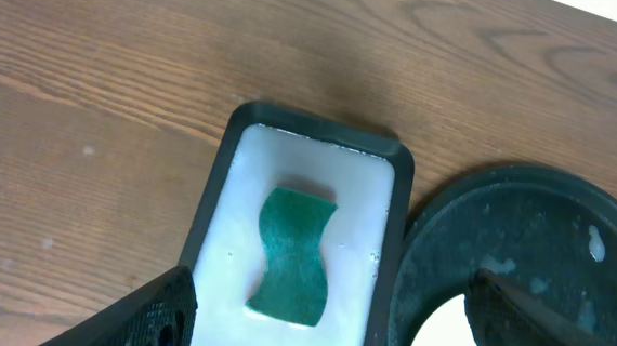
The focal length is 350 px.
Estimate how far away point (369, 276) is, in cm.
34.8
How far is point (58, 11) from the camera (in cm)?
38.4
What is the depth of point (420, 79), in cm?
42.9
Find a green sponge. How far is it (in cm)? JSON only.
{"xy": [289, 300], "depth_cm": 30.5}
